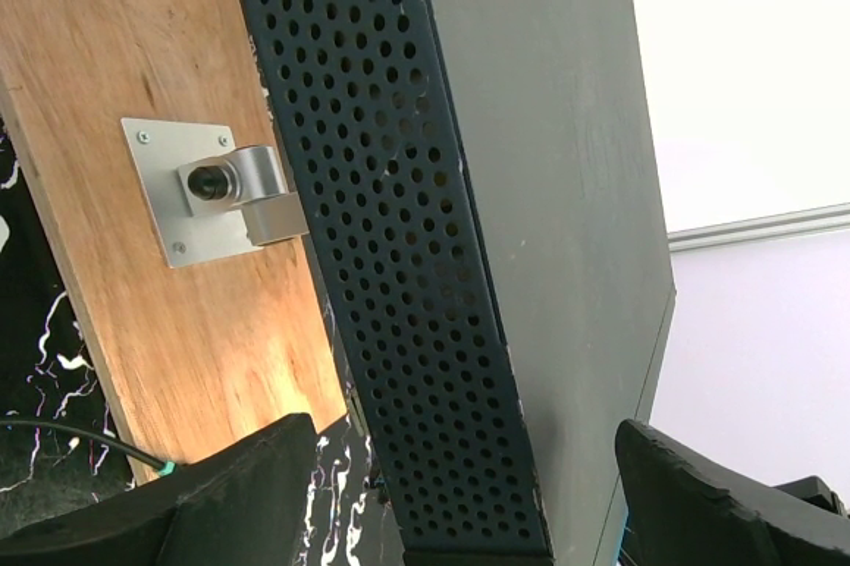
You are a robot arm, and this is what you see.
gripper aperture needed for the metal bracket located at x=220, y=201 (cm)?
9.2 cm.
